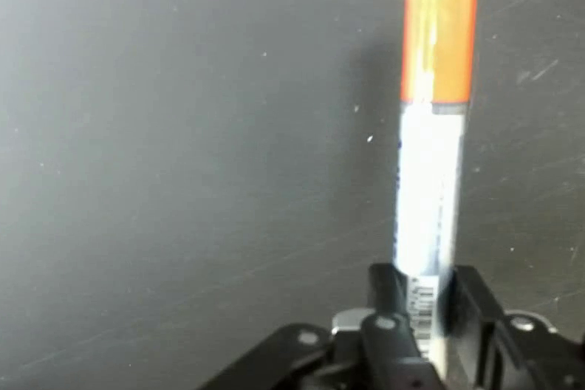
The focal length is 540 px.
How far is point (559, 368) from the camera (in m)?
0.103
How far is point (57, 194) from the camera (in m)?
0.207
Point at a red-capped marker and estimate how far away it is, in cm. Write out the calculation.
Pixel: (430, 177)
Edge pixels: (398, 171), (461, 174)
Size in the image = sqrt((461 - 398)^2 + (174 - 171)^2) = 63 px
Actual size: about 1.8 cm
Distance from the camera = focal length * actual size / size in the image = 540 * 1.8 / 63 = 15.4 cm
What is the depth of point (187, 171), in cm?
21.1
